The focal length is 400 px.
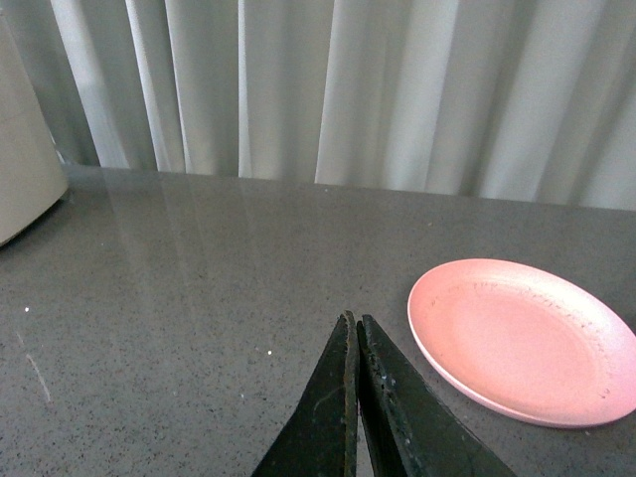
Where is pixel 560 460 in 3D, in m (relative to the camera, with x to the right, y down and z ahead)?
(0.193, 0.171, 0.311)

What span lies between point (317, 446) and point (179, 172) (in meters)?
0.82

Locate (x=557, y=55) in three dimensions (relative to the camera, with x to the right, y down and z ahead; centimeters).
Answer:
(35.7, -28.0, 58.1)

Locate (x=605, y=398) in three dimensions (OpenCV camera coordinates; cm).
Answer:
(26.2, 14.0, 35.6)

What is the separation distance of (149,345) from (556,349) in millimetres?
423

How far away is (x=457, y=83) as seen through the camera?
0.62 metres

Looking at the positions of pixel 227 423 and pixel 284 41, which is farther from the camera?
pixel 284 41

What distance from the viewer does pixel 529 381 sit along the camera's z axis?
372 mm

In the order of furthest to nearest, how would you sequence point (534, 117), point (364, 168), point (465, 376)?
point (364, 168)
point (534, 117)
point (465, 376)

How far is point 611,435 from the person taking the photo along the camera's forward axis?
329 mm

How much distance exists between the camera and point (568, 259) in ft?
1.82

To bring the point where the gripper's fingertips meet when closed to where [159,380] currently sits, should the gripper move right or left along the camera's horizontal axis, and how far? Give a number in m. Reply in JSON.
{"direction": "left", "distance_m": 0.159}

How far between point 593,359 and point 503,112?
0.42 metres

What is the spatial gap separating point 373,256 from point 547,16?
425 millimetres

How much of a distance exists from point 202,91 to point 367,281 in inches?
17.75

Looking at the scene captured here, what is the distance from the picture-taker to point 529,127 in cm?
64.4

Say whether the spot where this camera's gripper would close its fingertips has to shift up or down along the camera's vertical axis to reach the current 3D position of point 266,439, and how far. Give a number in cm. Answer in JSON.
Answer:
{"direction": "down", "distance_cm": 13.9}

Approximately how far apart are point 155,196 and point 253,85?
10.54 inches

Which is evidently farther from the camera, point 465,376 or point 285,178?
point 285,178

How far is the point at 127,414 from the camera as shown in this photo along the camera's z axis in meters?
0.34

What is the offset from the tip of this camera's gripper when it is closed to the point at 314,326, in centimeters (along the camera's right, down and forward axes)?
(-1.2, 6.9, 33.6)

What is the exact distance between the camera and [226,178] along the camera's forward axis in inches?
31.43

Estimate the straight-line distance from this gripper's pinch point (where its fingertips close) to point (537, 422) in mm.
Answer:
307

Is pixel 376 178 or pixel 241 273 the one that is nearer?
pixel 241 273

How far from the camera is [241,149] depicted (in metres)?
0.74

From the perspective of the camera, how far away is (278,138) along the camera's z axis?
0.72 m

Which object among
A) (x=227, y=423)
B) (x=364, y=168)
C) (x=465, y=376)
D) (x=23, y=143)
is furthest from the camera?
(x=364, y=168)
